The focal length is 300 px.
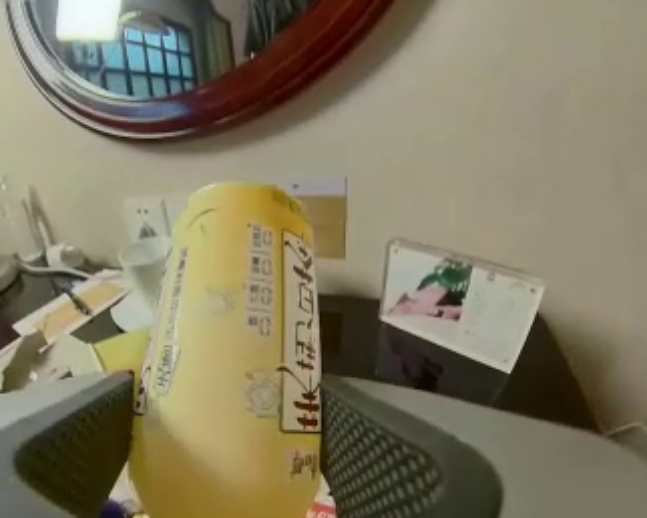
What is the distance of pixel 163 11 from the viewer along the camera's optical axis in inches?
11.80

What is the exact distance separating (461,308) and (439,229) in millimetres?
115

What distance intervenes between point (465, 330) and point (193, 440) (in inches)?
13.51

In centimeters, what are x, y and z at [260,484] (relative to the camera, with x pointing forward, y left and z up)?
(8.0, 1.4, -6.8)

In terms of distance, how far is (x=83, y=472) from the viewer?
0.199ft

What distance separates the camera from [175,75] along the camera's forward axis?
13.45 inches

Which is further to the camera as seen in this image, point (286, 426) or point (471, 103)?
point (471, 103)

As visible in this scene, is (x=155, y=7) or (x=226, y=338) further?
(x=155, y=7)

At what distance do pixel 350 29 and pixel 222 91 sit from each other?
178 millimetres

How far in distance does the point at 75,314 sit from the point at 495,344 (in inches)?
22.61

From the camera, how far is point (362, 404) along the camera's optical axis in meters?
0.094

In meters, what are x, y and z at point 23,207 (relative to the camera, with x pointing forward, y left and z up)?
(0.461, 0.674, 0.103)

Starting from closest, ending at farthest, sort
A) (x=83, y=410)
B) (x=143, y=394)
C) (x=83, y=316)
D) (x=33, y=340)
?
(x=83, y=410) → (x=143, y=394) → (x=33, y=340) → (x=83, y=316)

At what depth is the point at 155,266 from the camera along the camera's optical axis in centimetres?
33.9

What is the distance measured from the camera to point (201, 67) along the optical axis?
1.099 ft

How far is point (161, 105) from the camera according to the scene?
357 millimetres

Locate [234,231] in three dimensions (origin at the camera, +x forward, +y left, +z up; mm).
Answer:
(107, 32, 10)

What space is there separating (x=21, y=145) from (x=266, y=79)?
0.607 meters

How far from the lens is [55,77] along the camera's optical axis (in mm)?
335

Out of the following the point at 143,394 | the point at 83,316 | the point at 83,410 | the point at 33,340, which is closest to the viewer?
the point at 83,410

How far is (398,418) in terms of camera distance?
86 millimetres

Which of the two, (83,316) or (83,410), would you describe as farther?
(83,316)

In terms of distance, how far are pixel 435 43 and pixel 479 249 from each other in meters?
0.267
